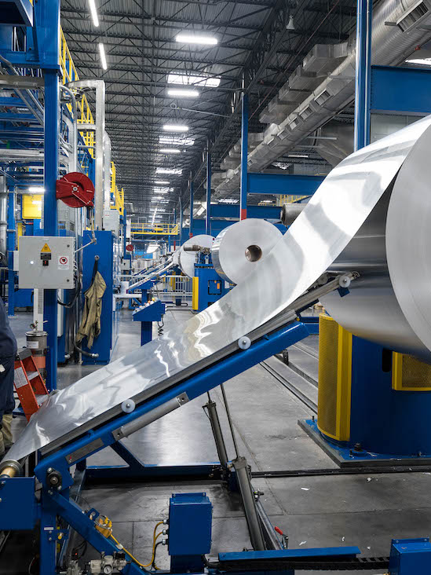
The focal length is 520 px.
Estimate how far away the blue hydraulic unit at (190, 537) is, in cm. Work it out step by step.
Opposite edges: (190, 492), (188, 572)
Real size ≈ 36.3 cm
Size in the image = √((190 - 188)² + (572 - 492)²) = 80 px
Distance from the camera = focal length · real size / size in the image = 520 · 36.3 / 80 = 235.9 cm
